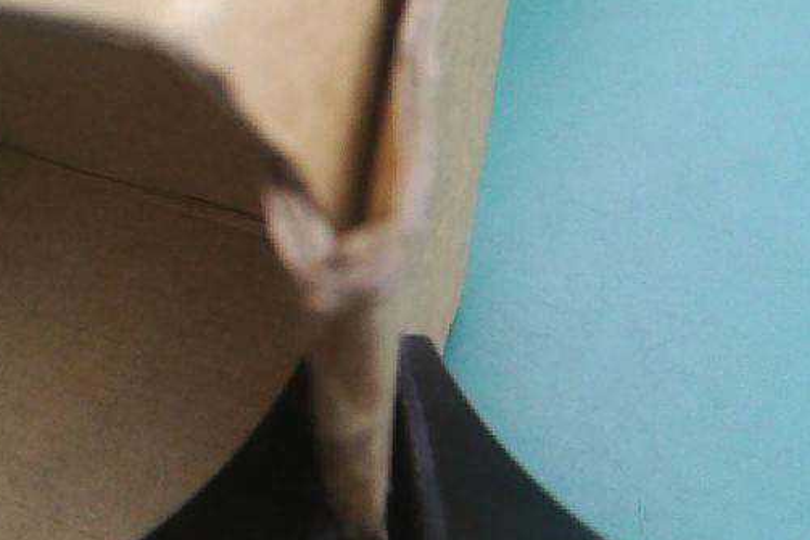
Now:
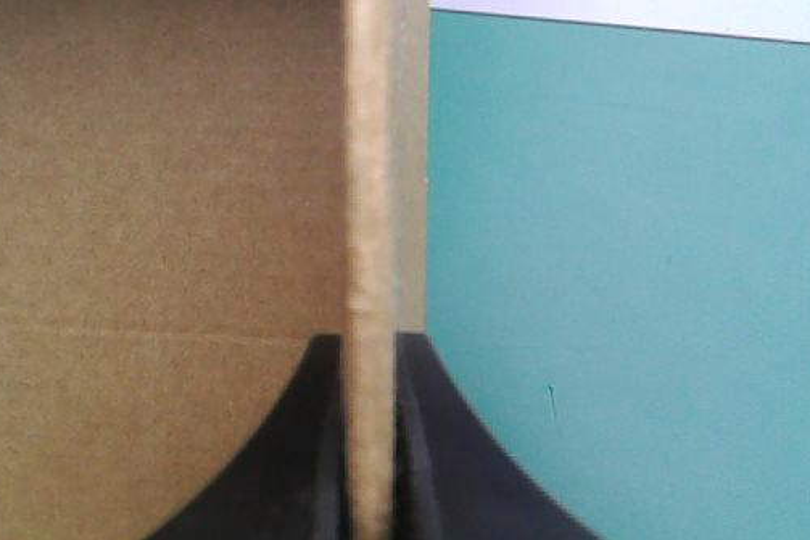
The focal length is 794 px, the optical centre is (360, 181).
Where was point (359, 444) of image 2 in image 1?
moved
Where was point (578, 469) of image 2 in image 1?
out of view
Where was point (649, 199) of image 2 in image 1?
out of view
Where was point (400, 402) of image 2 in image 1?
on the gripper
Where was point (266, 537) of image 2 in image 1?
on the gripper
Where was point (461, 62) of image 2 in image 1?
out of view
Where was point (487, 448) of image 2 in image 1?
on the gripper
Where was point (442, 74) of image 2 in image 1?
out of view
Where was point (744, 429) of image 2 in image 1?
out of view
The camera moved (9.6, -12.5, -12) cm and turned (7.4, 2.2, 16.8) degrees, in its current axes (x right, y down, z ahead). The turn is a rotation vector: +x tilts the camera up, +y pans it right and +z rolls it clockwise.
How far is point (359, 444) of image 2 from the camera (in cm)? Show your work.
Match in image 1: it moved, so can't triangulate
Estimated depth ≈ 8.9 cm
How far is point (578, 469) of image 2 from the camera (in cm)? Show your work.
Match in image 1: out of view, so can't triangulate
Estimated depth ≈ 35.8 cm
